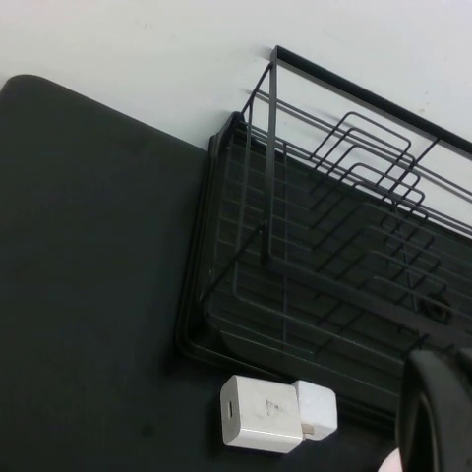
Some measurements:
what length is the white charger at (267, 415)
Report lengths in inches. 3.8 inches end to end.
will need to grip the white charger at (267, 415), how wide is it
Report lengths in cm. Around 5.2 centimeters, I'd say.
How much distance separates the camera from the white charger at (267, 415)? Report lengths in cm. It's roughly 46.0 centimeters from the lens.
